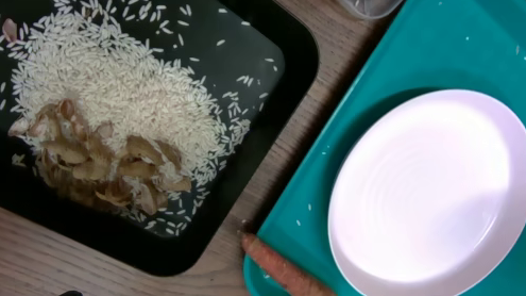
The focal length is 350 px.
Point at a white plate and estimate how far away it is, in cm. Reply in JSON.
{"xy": [436, 186], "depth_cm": 29.0}
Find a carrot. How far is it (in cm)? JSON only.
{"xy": [312, 294], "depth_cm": 27.3}
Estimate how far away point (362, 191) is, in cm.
28.2
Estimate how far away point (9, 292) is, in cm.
26.1
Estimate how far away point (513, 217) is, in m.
0.301
